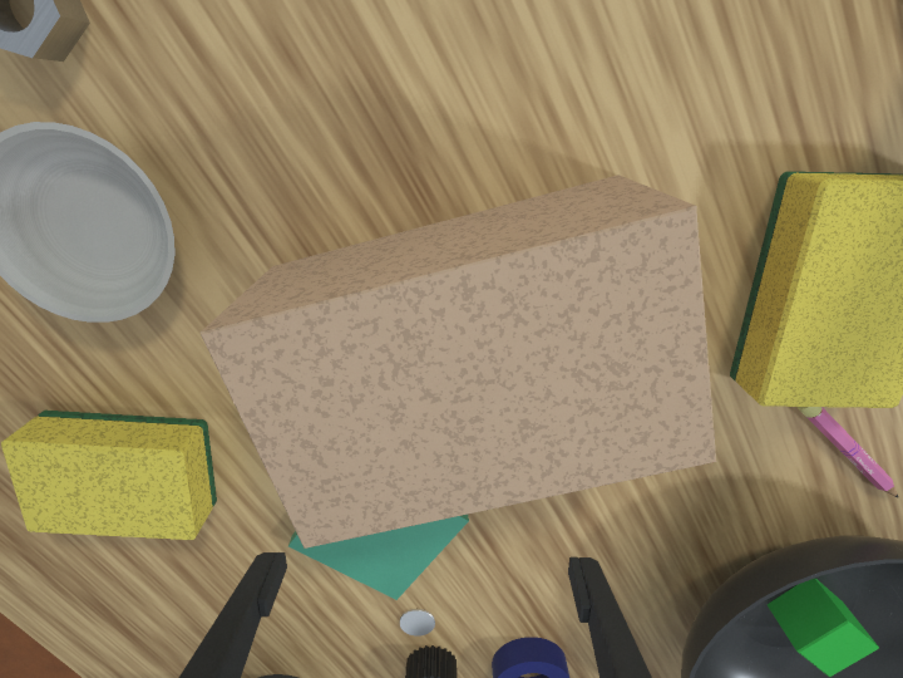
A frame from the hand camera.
how do i move the hand so it points straight at the bowl at (80, 224), left/right and up/down
Report lengths in cm.
18.2 centimetres left and 5.0 centimetres up.
How far into the scene is the sponge at (827, 295), counting from the camera (cm)?
25.6 centimetres.
Forward distance along the gripper's axis, fingertips to the nut (cm)?
15.1 centimetres.
the move, not forward, that aims the claw at the coin (cm)?
2.1 centimetres left and 23.4 centimetres down.
